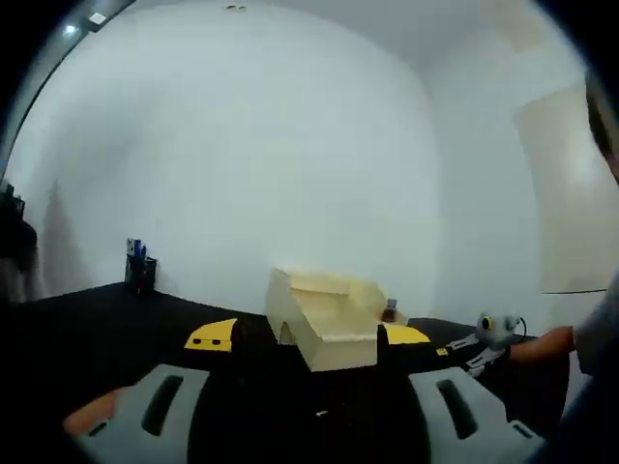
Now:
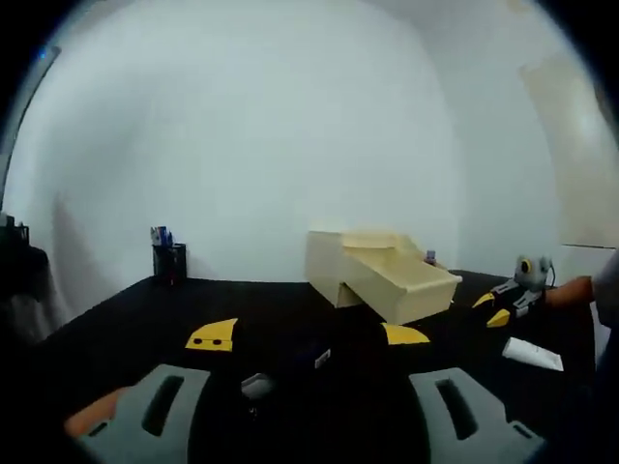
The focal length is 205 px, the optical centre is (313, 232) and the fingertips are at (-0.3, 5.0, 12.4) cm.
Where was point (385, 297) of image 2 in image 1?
[308, 343]
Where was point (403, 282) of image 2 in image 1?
[327, 331]
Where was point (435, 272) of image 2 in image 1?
[370, 324]
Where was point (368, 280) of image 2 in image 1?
[299, 324]
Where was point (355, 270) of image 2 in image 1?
[293, 312]
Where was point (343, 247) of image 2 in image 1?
[292, 289]
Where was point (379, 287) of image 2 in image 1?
[305, 332]
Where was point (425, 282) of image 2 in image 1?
[348, 334]
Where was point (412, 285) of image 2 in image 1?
[333, 335]
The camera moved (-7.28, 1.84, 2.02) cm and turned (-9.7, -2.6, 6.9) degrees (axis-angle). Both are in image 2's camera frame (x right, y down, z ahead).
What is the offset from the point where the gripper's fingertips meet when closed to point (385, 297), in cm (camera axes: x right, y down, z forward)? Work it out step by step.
In image 1: (308, 343)
Lens distortion: too large to triangulate
Estimated depth ≈ 24.2 cm
Right of the camera ≈ 9.3 cm
Down from the camera ≈ 8.4 cm
From the fingertips = (right, down, depth) − fingertips = (9.3, 8.4, 24.2) − (-0.3, 5.0, 12.4) = (9.6, 3.4, 11.8) cm
Between the fingers? no
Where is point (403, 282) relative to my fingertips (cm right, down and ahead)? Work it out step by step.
In image 1: (327, 331)
Lens distortion: too large to triangulate
Estimated depth ≈ 22.9 cm
Right of the camera ≈ 11.2 cm
Down from the camera ≈ 6.2 cm
From the fingertips = (right, down, depth) − fingertips = (11.2, 6.2, 22.9) − (-0.3, 5.0, 12.4) = (11.5, 1.2, 10.5) cm
Between the fingers? no
